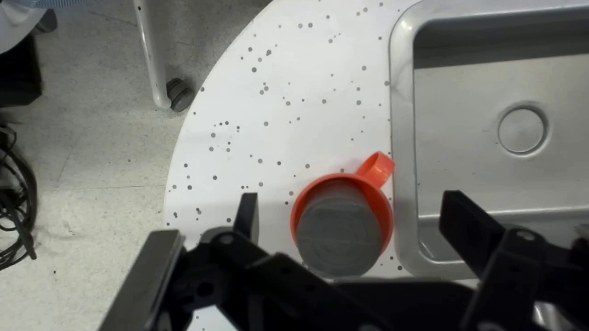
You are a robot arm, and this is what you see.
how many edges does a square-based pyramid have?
8 edges
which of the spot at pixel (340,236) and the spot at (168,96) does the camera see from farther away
spot at (168,96)
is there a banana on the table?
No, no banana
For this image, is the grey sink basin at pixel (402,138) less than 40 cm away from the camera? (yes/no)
yes
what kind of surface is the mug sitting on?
White tabletop with dark speckles
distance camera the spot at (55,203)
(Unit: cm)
83.1
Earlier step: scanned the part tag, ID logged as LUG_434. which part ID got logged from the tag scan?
LUG_434
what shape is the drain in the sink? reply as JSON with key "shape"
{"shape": "round"}
